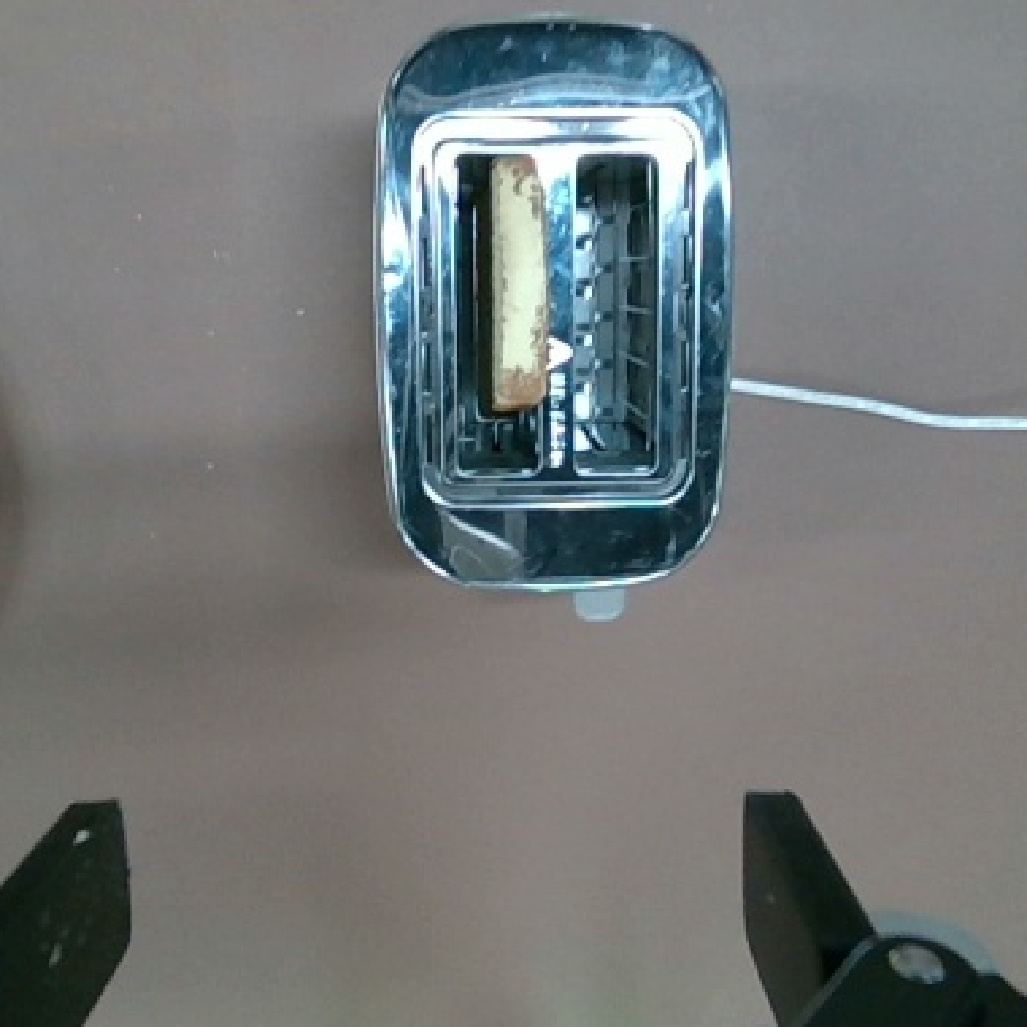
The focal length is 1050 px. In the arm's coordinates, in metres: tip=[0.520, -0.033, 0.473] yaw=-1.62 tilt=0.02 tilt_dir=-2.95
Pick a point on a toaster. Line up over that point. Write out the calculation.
Toaster: pixel (549, 174)
Going straight down, the gripper lands at: (471, 472)
Offset right in the image ≈ 0.037 m
Offset up in the image ≈ 0.129 m
Image right, in the arm's axes = (cos(yaw), sin(yaw)) = (cos(-1.62), sin(-1.62)) = (-0.049, -0.999)
Image up, in the arm's axes = (-sin(yaw), cos(yaw)) = (0.999, -0.049)
Move = offset right × image right + offset up × image up = 0.037 × (-0.049, -0.999) + 0.129 × (0.999, -0.049) = (0.127, -0.043) m
Target = tip + move = (0.520, -0.033) + (0.127, -0.043) = (0.647, -0.076) m
Distance to move = √(0.127² + (-0.043)²) = 0.134 m
Lined up before the move (within 0.02 m)? 0.134 ≥ 0.02, so no
